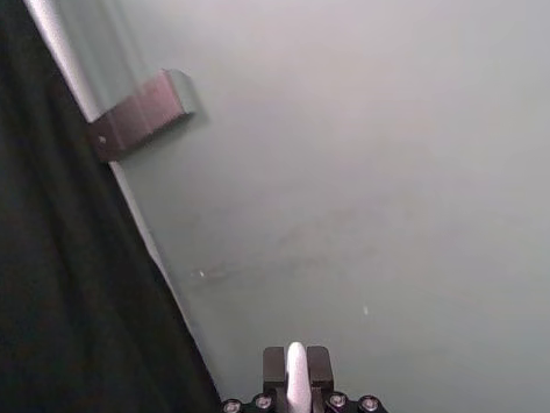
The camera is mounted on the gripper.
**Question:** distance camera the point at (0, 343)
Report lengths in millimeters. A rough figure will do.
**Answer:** 845 millimeters

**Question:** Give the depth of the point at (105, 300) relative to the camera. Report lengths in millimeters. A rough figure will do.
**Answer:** 958 millimeters

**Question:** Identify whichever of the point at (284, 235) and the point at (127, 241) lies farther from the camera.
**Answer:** the point at (127, 241)

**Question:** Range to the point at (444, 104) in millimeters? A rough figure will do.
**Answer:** 641 millimeters

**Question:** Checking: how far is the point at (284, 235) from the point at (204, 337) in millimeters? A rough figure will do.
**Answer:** 340 millimeters

